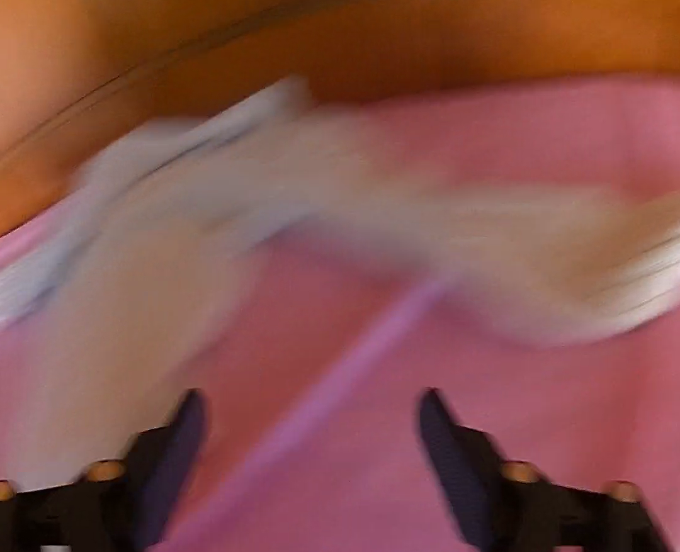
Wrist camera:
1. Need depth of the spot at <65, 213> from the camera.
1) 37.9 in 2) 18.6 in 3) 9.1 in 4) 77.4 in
2)
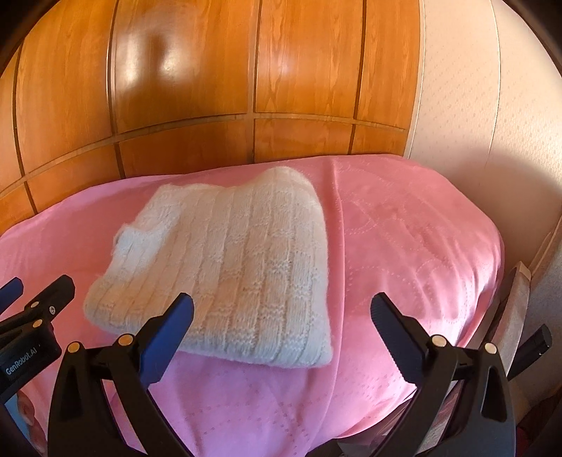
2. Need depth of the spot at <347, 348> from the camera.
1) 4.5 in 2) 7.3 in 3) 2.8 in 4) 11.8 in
2)
